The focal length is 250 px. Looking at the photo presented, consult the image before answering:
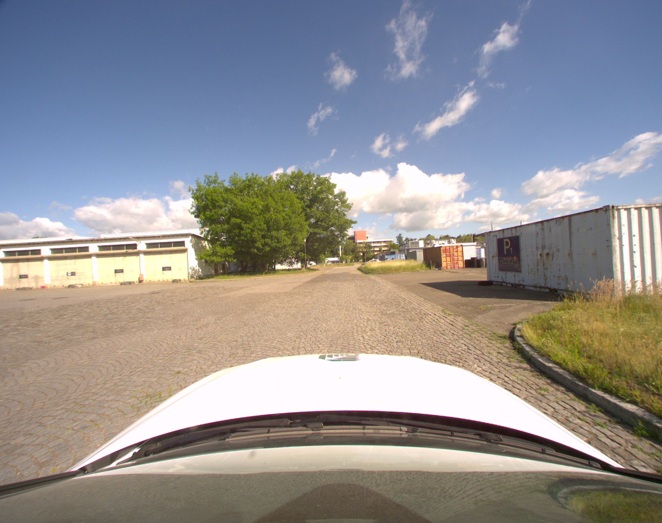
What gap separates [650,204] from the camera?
654 centimetres

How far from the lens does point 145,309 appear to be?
9829 millimetres

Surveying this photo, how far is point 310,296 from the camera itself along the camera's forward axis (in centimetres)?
1131

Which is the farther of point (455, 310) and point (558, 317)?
point (455, 310)

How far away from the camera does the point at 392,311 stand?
294 inches

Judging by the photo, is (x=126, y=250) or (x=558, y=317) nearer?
(x=558, y=317)

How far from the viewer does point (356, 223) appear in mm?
41757

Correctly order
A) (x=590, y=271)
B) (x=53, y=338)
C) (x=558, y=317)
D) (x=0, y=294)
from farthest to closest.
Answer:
(x=0, y=294), (x=590, y=271), (x=53, y=338), (x=558, y=317)

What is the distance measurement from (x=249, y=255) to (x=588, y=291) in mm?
32574

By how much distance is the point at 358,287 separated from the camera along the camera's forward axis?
14.2m

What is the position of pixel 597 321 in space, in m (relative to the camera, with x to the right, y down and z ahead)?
(4.24, 0.98, 4.00)

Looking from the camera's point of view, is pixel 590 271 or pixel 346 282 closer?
pixel 590 271

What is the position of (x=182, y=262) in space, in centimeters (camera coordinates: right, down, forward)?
(-1845, 30, 2987)

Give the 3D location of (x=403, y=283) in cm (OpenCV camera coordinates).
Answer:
(423, 146, 1547)

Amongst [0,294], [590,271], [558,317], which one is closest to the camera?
[558,317]

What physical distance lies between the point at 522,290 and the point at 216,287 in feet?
62.9

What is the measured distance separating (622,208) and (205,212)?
30.1m

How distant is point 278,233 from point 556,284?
86.4ft

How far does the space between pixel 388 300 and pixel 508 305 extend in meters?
3.81

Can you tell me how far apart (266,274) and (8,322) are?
2489 centimetres

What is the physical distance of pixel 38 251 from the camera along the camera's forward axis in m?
30.7

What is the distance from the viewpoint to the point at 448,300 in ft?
28.1

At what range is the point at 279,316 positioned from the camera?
7.15 meters
